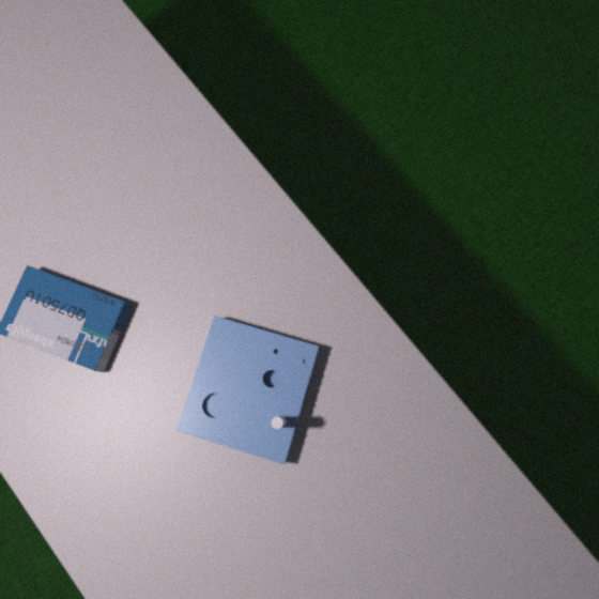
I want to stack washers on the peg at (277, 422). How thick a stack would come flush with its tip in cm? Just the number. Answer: 5.9
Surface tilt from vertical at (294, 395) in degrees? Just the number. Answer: 90
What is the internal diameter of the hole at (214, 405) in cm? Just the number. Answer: 3.2
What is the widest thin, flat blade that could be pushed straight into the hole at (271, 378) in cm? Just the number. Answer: 2.2
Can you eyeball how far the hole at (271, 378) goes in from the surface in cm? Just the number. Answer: 1.9
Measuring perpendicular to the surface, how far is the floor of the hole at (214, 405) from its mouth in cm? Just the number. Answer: 1.0
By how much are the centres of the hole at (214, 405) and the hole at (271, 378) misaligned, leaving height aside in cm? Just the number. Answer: 8.0
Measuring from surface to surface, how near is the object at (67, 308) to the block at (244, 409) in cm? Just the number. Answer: 12.1
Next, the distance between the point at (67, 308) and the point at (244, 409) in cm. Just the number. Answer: 27.2
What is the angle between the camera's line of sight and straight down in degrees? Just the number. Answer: 11
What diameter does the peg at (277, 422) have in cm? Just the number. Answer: 1.4
